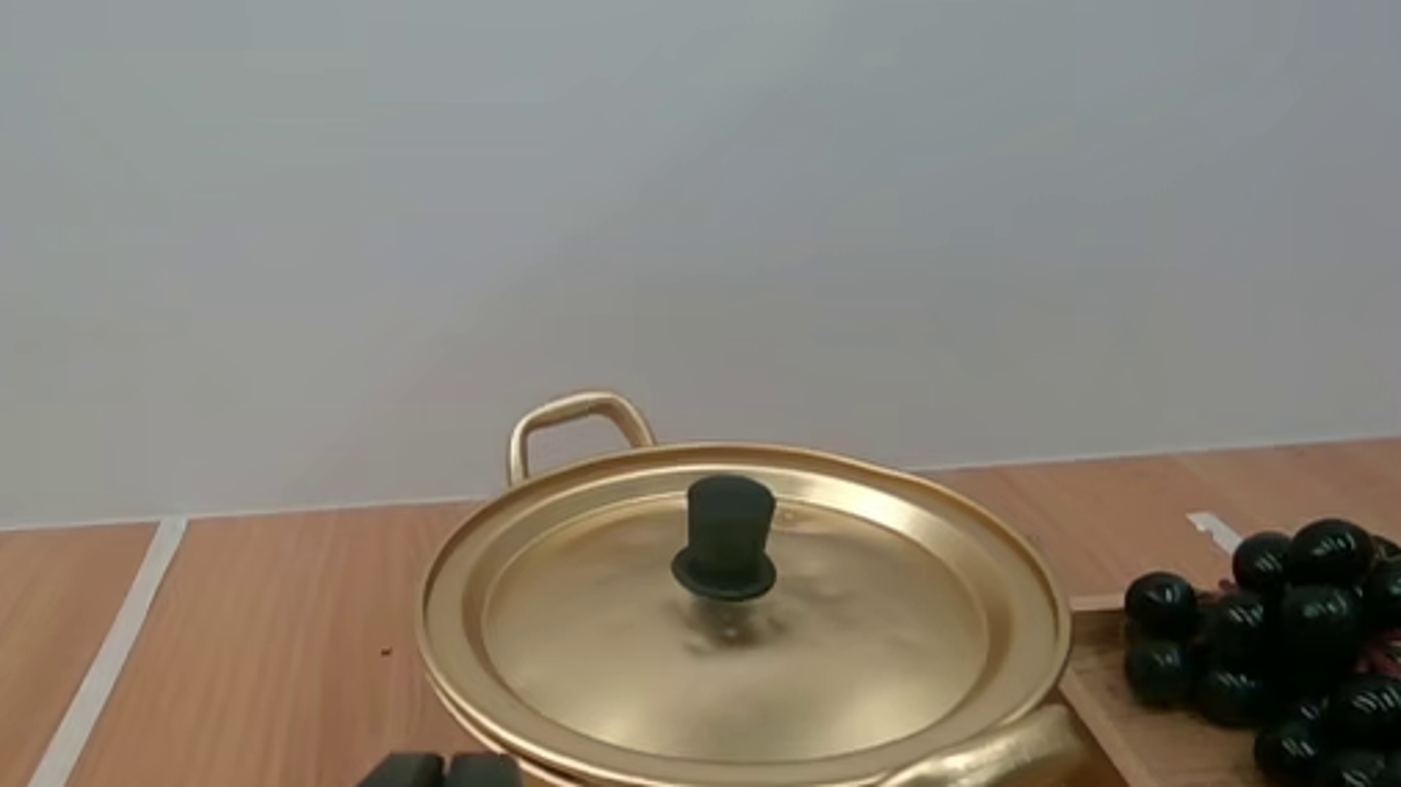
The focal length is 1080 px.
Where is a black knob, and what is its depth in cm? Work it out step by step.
Location: (725, 564)
Endpoints: (723, 476), (723, 600)
Size in the image = 600 - 476 = 124 px
Real size ≈ 3.2 cm
Depth = focal length · real size / size in the image = 1080 · 3.2 / 124 = 27.9 cm
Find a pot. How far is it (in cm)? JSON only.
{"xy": [755, 661], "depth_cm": 25.8}
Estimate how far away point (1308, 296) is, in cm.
47.4
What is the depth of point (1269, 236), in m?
0.458
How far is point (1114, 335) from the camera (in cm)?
47.7
